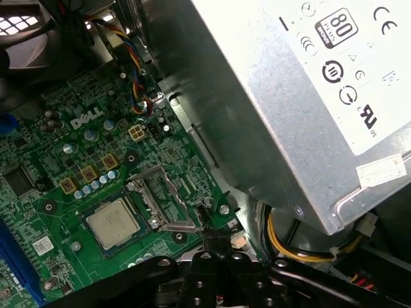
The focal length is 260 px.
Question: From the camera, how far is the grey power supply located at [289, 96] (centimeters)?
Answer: 7.3 cm.

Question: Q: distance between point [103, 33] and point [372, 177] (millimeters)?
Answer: 187 mm.

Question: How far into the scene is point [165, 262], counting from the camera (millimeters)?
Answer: 105 mm.

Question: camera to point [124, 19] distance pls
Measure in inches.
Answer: 7.5 in.

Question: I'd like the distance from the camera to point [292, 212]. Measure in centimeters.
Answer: 9.6 cm.

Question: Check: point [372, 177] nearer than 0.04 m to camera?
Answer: No.

